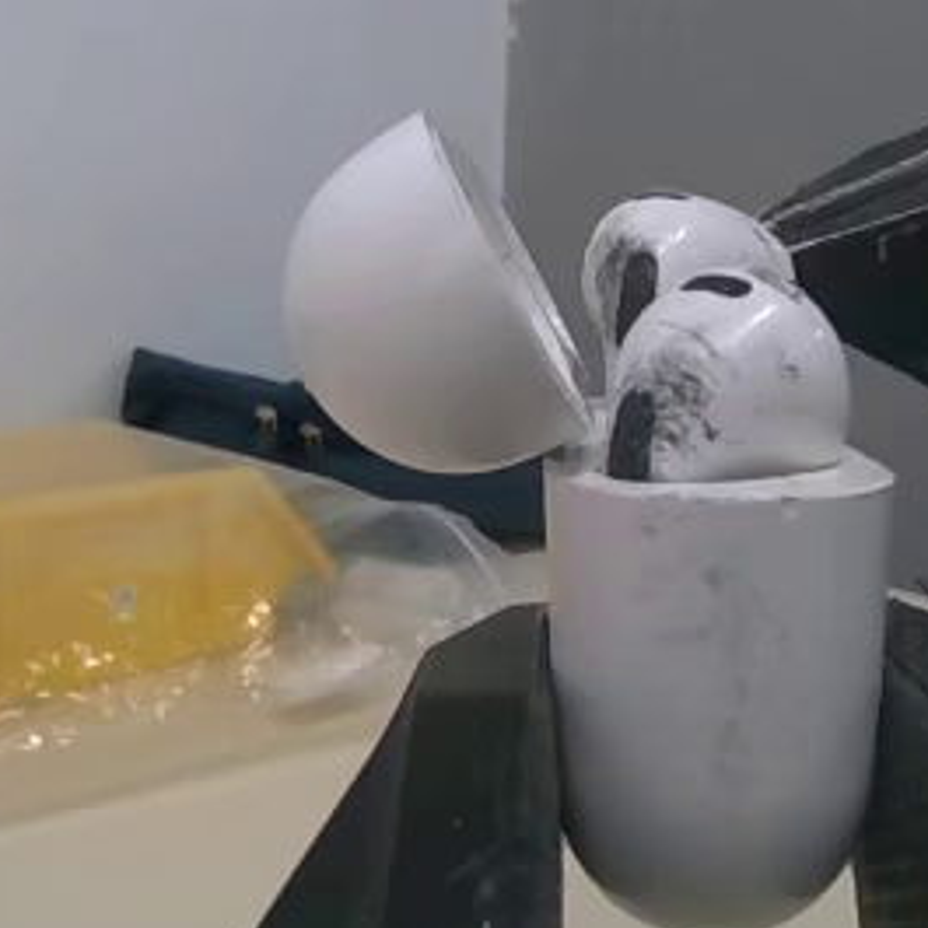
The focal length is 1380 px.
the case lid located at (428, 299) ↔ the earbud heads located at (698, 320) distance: 17 millimeters
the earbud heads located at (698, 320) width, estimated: 14 millimeters
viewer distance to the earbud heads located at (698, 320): 79 millimeters
